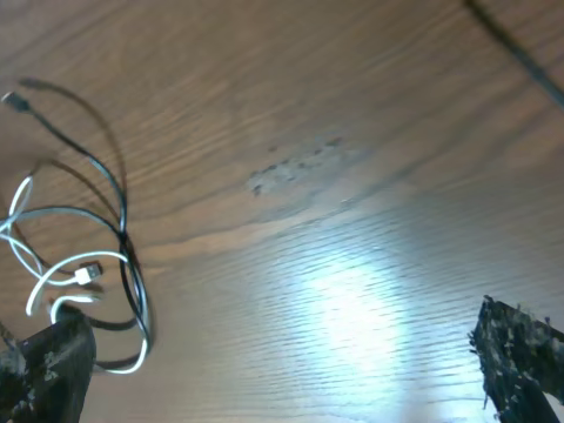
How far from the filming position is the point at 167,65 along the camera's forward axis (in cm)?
27.0

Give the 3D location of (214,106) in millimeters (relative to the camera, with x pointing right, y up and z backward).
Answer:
(-48, 75, -271)

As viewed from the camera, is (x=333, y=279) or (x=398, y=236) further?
(x=333, y=279)

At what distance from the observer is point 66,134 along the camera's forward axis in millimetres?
314

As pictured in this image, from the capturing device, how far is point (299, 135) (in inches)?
10.26

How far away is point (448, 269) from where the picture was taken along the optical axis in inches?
10.32

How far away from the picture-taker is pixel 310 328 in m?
0.31

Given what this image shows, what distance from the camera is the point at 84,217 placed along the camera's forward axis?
13.33 inches

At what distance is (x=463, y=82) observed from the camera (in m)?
0.22

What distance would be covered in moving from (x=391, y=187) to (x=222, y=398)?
26.0 cm

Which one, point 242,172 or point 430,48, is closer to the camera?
point 430,48

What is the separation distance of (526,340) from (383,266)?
0.643 ft

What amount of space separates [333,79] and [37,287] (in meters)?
0.35

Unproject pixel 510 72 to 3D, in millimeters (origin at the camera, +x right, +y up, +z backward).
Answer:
(129, 78, -215)

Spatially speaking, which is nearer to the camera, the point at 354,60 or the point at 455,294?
the point at 354,60

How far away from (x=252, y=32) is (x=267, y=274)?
177 mm

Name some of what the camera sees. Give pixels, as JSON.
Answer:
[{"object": "black cable", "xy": [122, 208]}]

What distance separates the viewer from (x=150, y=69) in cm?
27.5
